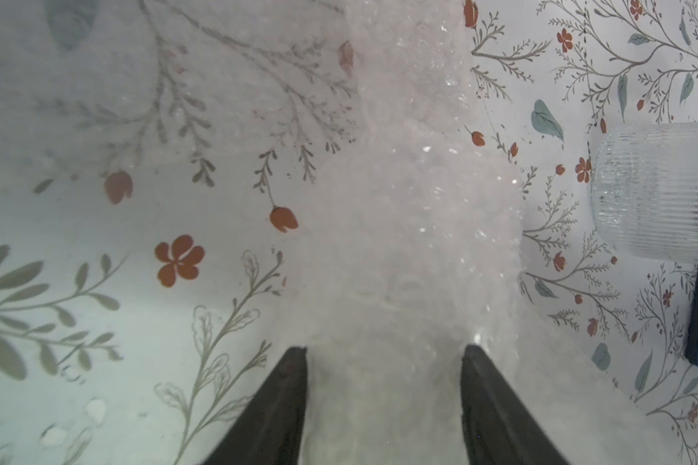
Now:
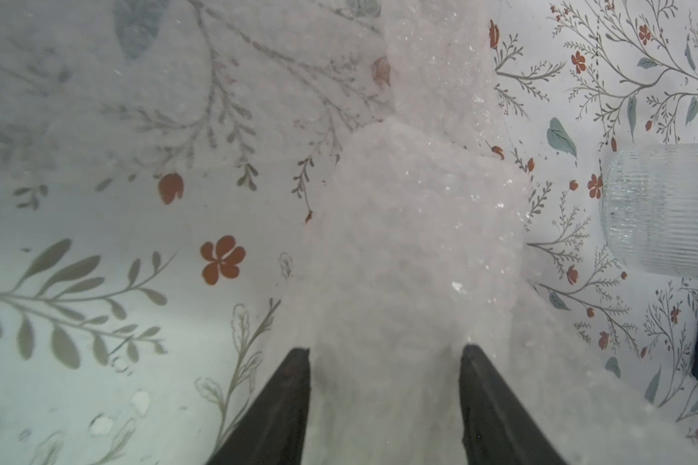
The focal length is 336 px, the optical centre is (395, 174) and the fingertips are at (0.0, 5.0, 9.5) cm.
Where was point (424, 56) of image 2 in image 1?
[390, 37]
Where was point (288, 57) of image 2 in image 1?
[243, 42]
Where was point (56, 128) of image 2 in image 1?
out of view
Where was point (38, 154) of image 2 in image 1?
out of view
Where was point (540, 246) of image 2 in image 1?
[525, 234]
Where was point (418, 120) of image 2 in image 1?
[385, 107]
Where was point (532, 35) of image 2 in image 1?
[515, 13]
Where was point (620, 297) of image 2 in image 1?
[610, 282]
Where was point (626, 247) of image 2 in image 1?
[616, 232]
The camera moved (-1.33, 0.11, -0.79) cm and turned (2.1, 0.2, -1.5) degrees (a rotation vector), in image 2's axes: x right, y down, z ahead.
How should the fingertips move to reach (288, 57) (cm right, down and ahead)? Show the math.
In image 1: (243, 42)
Lens distortion: small
Without the rotation = (243, 42) rotated by (-2.1, -0.2, 1.5) degrees = (247, 52)
Shift in x = 247 − 288 = -41 px
Pixels from centre = 247 − 395 = -148 px
Depth = (focal length × move right − pixels from centre × move ahead) ÷ shift = (336 × (-1.33) − (-148) × (-0.79)) ÷ (-41) = (-446.88 − 116.92) ÷ (-41) = -563.8 ÷ (-41) = 13.8 cm
Right of the camera ≈ -4.4 cm
Down from the camera ≈ -4.5 cm
Offset = (right, down, depth) − fingertips = (-4.4, -4.5, 13.8) − (0.0, 5.0, 9.5) = (-4.4, -9.5, 4.3) cm
Would closing now pinch that exact spot? no
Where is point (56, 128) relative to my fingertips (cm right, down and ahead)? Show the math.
In image 1: out of view, so can't triangulate
Depth ≈ 10.6 cm
Right of the camera = (x − centre x) × depth ÷ focal length = (56 − 395) × 10.6 ÷ 336 = -10.7 cm
Down from the camera = (y − centre y) × depth ÷ focal length = (128 − 174) × 10.6 ÷ 336 = -1.5 cm
Offset = (right, down, depth) − fingertips = (-10.7, -1.5, 10.6) − (0.0, 5.0, 9.5) = (-10.7, -6.5, 1.1) cm
Would closing now pinch that exact spot? no
